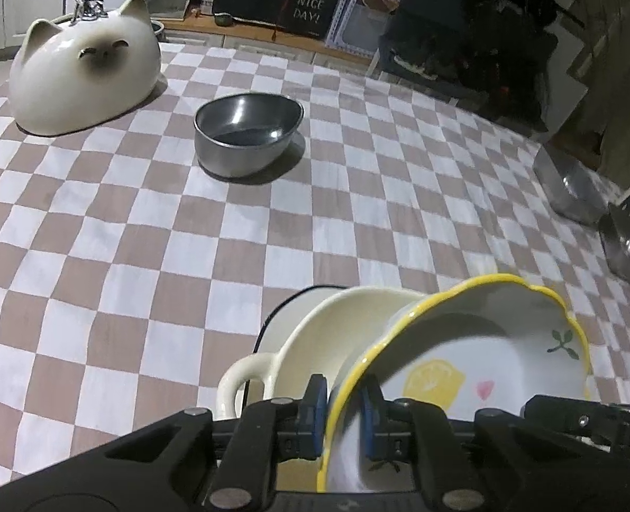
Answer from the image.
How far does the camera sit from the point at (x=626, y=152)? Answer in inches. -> About 86.8 inches
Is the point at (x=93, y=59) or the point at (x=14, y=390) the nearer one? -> The point at (x=14, y=390)
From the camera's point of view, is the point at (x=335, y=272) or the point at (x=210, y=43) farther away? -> The point at (x=210, y=43)
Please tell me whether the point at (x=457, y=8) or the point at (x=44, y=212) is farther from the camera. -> The point at (x=457, y=8)
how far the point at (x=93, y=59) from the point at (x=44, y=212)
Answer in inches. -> About 6.1 inches
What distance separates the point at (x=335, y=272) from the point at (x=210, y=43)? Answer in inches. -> About 79.2 inches
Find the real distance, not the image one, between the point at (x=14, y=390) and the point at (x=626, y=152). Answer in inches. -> About 131.1 inches
